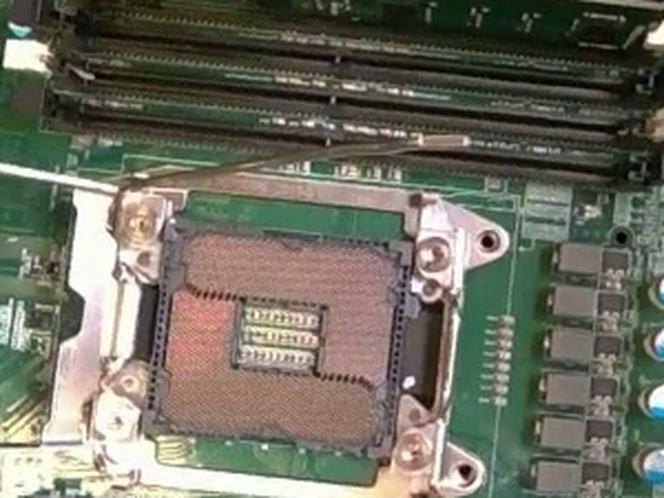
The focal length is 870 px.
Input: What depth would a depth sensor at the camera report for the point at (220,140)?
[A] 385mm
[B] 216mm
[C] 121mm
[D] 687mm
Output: B
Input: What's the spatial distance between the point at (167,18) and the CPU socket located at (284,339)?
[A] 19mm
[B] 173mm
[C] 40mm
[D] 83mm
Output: D
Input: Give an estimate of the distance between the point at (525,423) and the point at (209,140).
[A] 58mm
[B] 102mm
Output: B
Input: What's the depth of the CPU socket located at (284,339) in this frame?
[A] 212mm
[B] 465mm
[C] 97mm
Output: A
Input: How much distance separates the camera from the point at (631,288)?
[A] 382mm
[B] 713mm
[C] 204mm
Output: C
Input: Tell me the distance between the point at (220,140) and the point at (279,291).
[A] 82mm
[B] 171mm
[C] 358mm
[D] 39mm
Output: D
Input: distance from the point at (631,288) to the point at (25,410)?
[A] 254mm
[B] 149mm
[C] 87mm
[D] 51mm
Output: B
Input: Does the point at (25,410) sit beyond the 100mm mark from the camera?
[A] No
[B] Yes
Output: B
